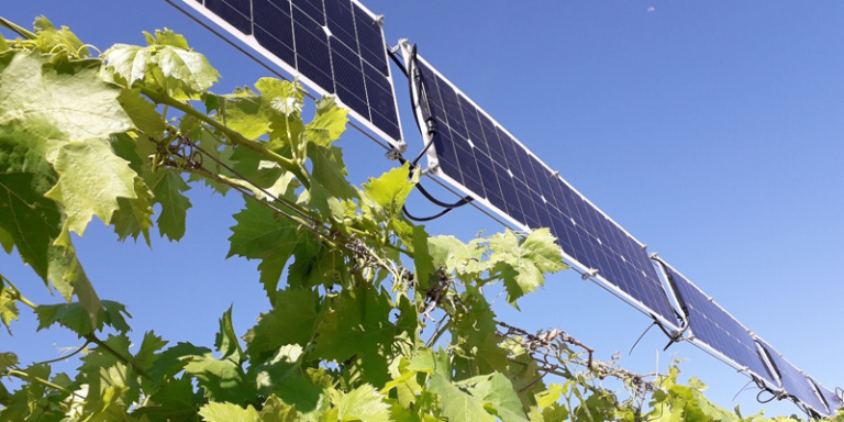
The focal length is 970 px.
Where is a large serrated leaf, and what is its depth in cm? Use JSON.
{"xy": [89, 182], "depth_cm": 85.8}
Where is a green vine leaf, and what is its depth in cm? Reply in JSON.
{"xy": [163, 66], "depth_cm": 107.6}
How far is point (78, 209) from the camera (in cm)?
85.3
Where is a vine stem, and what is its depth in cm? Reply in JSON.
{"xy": [229, 132], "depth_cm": 116.6}
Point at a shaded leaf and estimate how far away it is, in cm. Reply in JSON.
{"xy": [265, 241], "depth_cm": 141.5}
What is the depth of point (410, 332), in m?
1.334
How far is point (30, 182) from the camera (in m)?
0.862
